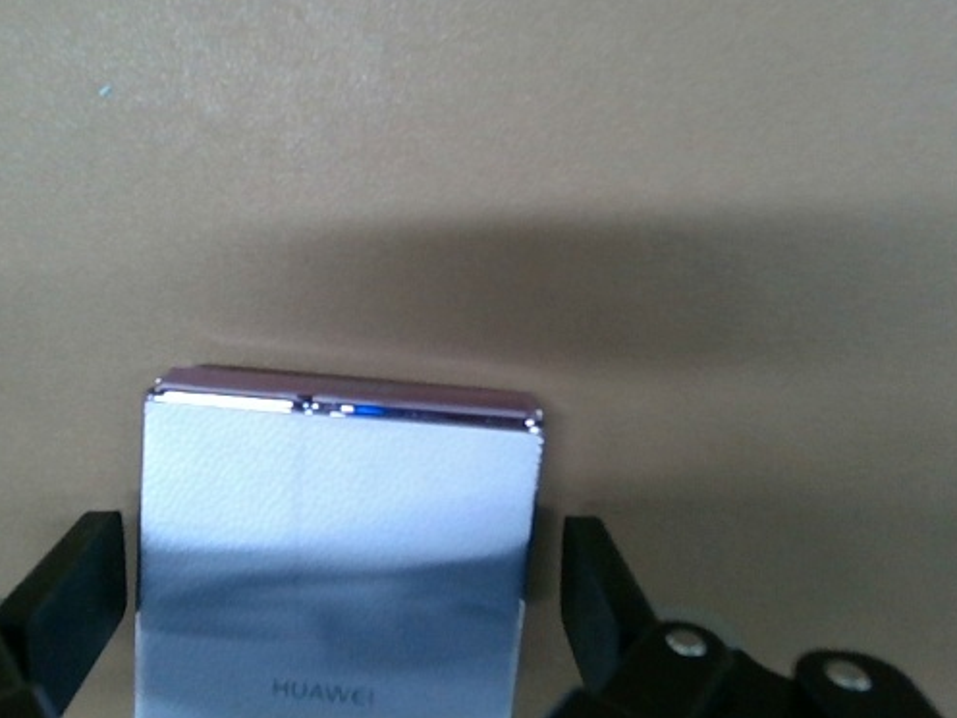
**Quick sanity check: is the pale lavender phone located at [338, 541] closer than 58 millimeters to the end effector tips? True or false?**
True

